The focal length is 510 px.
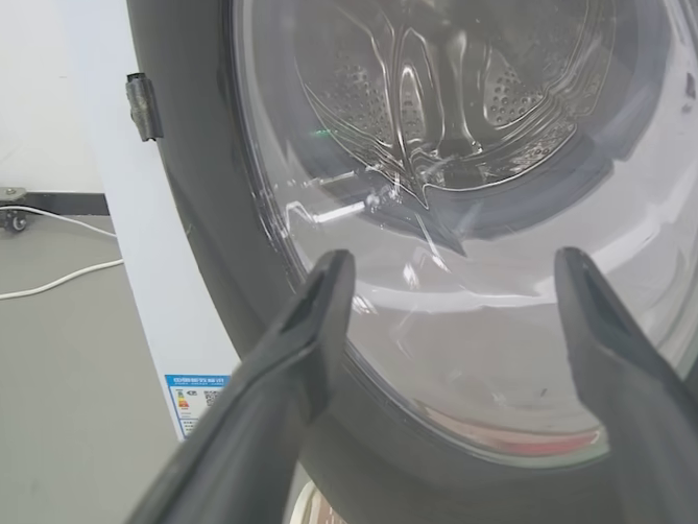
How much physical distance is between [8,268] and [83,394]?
403 millimetres

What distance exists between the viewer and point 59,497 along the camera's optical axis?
66.3cm

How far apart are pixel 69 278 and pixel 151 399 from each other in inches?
14.58

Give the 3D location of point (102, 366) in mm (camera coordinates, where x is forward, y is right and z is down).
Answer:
(835, -351, 151)

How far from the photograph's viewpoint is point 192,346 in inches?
22.61

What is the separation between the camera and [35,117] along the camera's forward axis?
1090 millimetres

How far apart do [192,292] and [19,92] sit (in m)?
0.784

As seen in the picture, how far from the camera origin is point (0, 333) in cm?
91.1

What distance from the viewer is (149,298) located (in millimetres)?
542

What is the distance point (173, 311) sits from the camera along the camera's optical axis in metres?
0.549

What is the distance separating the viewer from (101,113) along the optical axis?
0.431 m

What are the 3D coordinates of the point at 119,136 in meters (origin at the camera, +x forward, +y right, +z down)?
(0.440, -0.178, -0.100)

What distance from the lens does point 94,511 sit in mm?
641

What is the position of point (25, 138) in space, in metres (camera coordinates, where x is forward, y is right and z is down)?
(1.118, -0.623, -0.244)

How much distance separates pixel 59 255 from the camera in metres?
1.089
